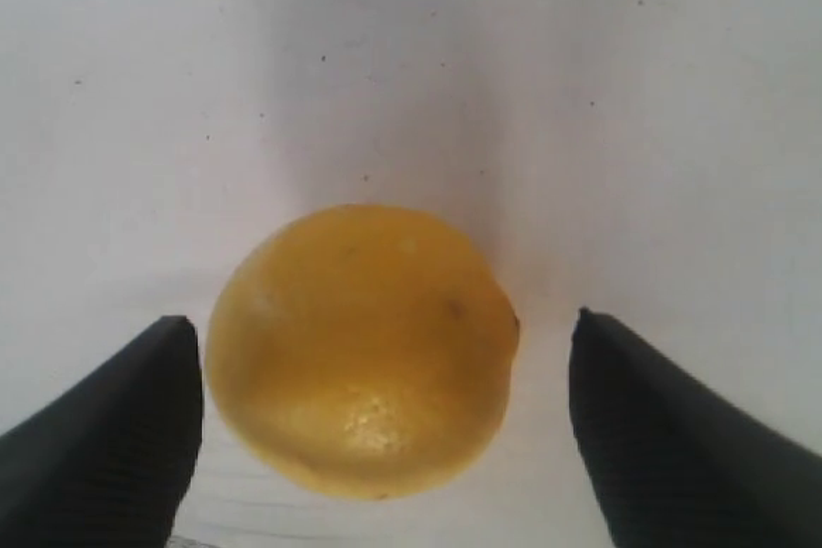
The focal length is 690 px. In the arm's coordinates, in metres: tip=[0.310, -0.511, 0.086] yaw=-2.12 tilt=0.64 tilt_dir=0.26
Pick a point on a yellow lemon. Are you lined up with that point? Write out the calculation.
Yellow lemon: pixel (363, 353)
Going straight down, the gripper lands at: (385, 364)
Error right in the picture ≈ -0.001 m
Error up in the picture ≈ 0.003 m
Picture right, in the arm's axes = (cos(yaw), sin(yaw)) = (cos(-2.12), sin(-2.12)) = (-0.522, -0.853)
Picture up, in the arm's axes = (-sin(yaw), cos(yaw)) = (0.853, -0.522)
Move = error right · picture right + error up · picture up = -0.001 · (-0.522, -0.853) + 0.003 · (0.853, -0.522) = (0.003, -0.001) m
Target = tip + move = (0.310, -0.511) + (0.003, -0.001) = (0.313, -0.512) m
Distance to move = √(0.003² + (-0.001)²) = 0.003 m
Lined up (within 0.02 m)? 0.003 < 0.02, so yes
